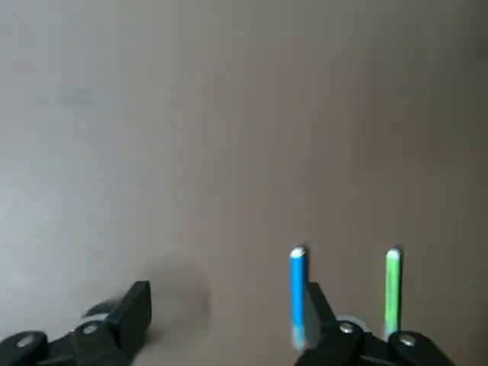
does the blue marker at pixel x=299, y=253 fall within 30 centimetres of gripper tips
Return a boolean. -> true
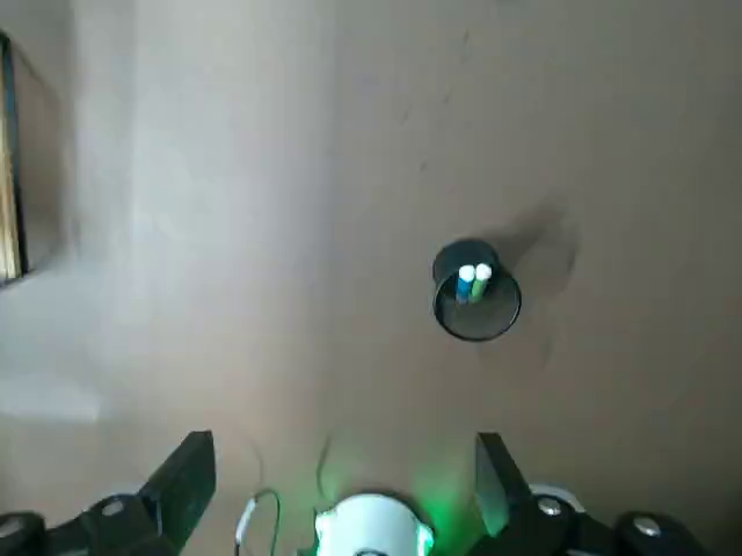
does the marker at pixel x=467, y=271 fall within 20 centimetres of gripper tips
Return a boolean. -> false
